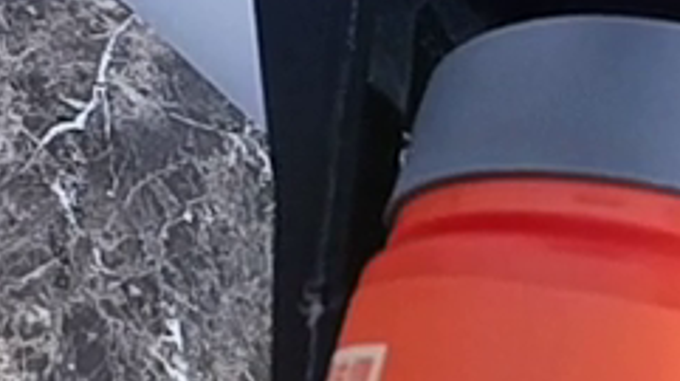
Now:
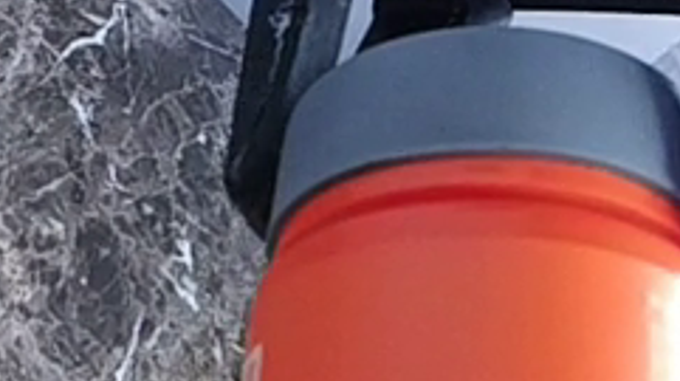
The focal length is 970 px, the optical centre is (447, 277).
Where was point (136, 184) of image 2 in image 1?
[122, 267]
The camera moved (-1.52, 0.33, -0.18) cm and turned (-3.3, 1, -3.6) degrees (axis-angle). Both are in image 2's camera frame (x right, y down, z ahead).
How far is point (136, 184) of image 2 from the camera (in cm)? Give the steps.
Same point in image 1: (122, 267)
Lens distortion: too large to triangulate
Depth by eye ≈ 47.4 cm
